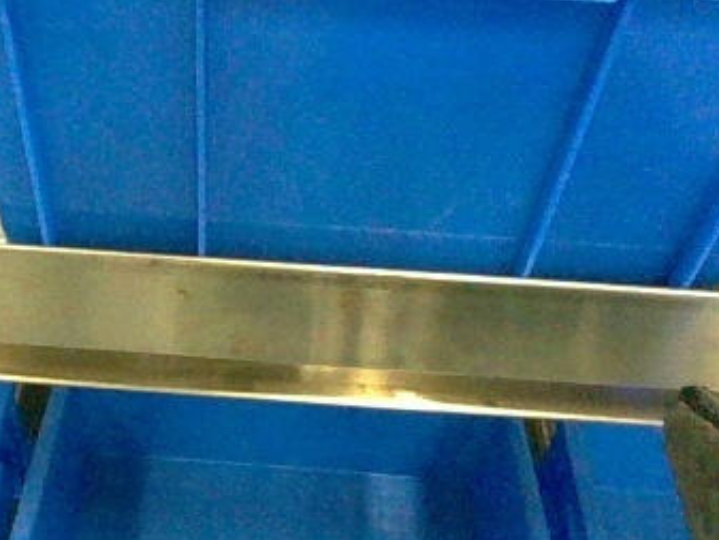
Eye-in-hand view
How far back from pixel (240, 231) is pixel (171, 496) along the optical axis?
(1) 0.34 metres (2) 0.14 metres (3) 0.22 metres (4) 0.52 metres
4
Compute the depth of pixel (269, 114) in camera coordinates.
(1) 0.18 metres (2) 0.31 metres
2
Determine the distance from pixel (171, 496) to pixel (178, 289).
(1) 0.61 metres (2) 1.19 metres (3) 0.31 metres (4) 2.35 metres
1
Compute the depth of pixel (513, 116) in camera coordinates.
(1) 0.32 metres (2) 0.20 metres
1
